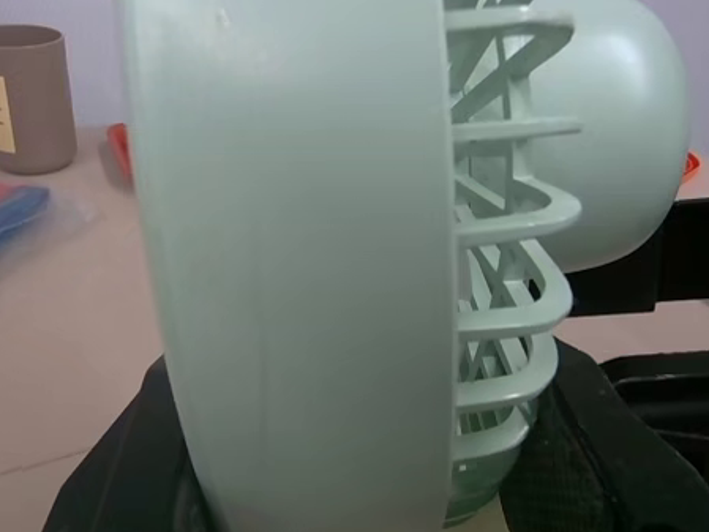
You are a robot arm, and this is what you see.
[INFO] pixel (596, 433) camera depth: 6 centimetres
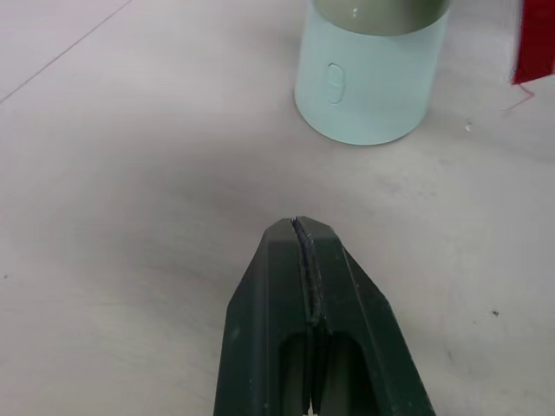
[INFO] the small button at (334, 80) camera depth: 17 centimetres
